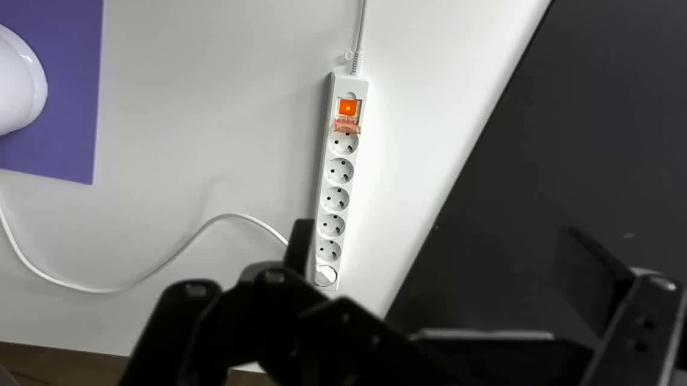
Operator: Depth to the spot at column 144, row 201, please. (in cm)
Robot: 62.5 centimeters
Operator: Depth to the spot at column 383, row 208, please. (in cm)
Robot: 67.3 centimeters
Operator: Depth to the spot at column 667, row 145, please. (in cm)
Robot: 66.9 centimeters
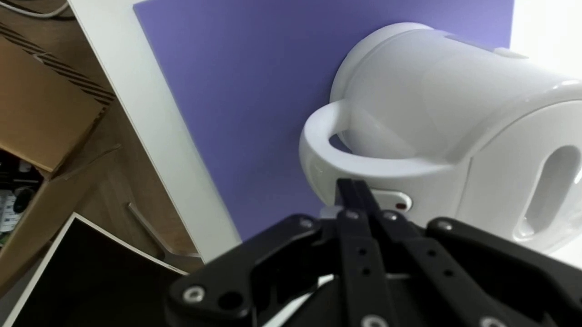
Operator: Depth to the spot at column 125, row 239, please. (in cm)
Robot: 117.5 centimeters
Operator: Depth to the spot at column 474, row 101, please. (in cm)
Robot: 17.0 centimeters
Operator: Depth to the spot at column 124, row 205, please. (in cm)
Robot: 112.0 centimeters
